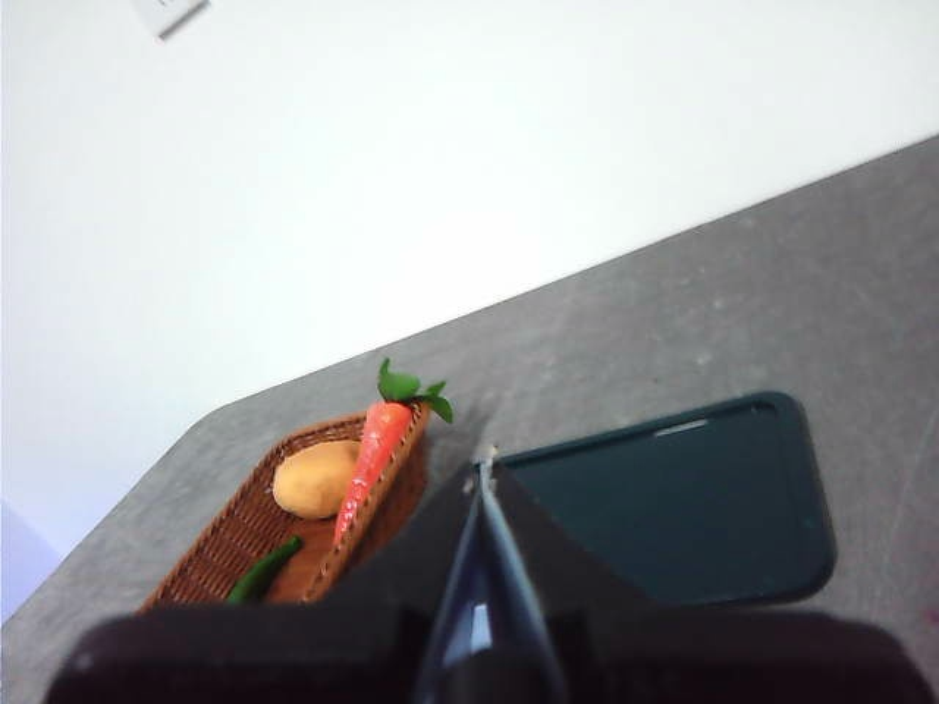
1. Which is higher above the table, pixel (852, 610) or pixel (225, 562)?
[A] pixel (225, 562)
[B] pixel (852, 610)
A
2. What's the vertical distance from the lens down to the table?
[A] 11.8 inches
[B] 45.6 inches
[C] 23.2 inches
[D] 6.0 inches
A
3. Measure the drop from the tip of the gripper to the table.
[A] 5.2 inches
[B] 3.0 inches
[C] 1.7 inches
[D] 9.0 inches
D
